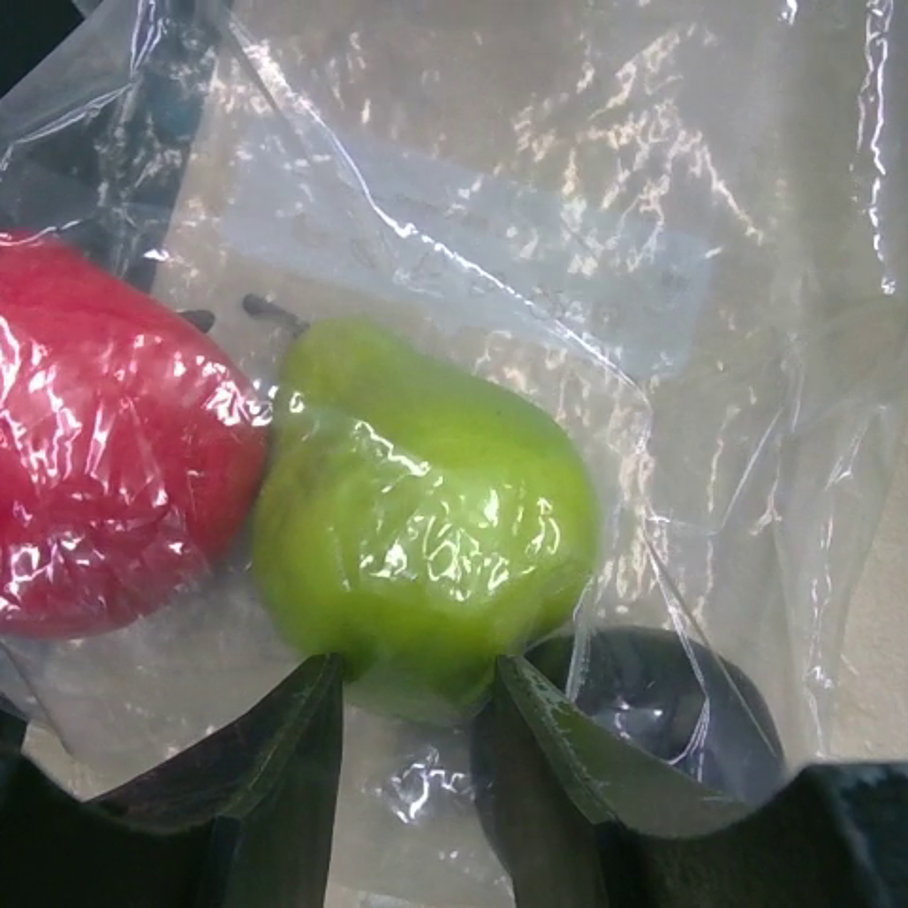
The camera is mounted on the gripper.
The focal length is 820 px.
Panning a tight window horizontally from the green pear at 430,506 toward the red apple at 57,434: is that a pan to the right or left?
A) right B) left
B
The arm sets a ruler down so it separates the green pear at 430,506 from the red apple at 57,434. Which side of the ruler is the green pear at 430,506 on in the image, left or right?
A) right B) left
A
